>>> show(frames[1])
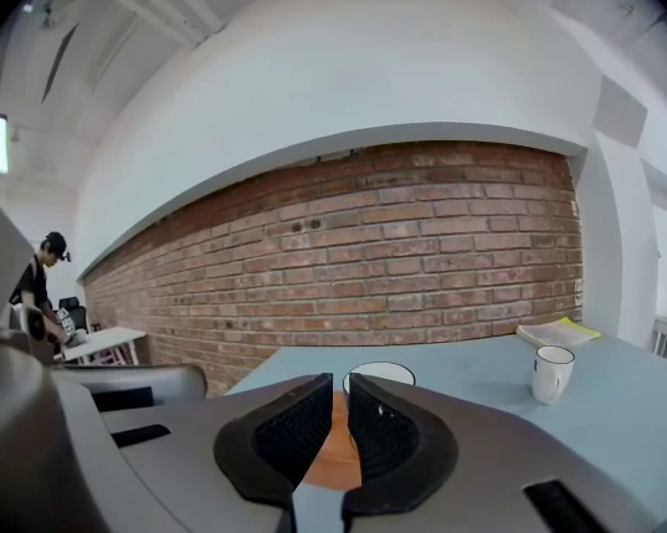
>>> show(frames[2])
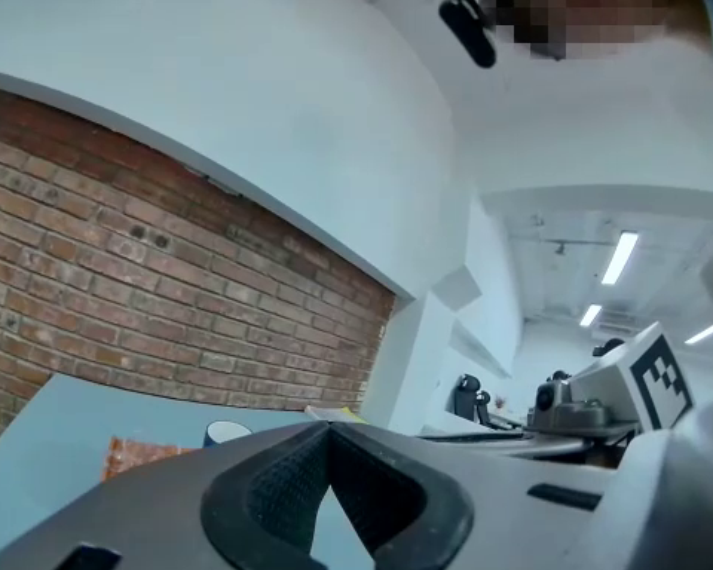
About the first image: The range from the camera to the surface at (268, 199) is 68.7cm.
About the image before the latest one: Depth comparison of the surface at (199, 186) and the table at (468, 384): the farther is the surface at (199, 186).
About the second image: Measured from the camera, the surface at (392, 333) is 114.5cm away.
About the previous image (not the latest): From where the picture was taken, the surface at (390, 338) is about 57.8cm away.
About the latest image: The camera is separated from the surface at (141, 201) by 43.5cm.
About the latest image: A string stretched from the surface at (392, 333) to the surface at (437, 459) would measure 111.1cm.
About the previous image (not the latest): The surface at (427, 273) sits 55.3cm from the camera.
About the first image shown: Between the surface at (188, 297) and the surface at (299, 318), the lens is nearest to the surface at (299, 318).
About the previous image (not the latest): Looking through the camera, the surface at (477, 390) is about 28.2cm away.
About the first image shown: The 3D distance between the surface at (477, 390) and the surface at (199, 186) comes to 107.3cm.
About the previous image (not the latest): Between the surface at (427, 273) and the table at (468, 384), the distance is 33.8cm.
